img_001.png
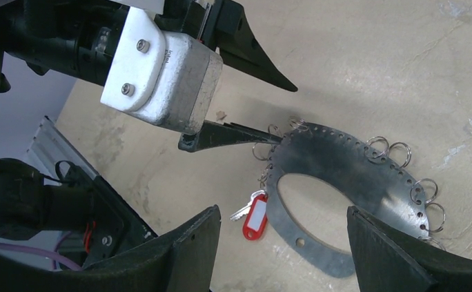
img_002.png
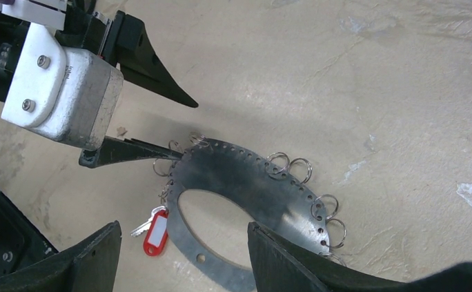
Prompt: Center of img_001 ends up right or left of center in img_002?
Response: Left.

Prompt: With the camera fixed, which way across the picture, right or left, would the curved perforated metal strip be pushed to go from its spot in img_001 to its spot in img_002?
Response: Left.

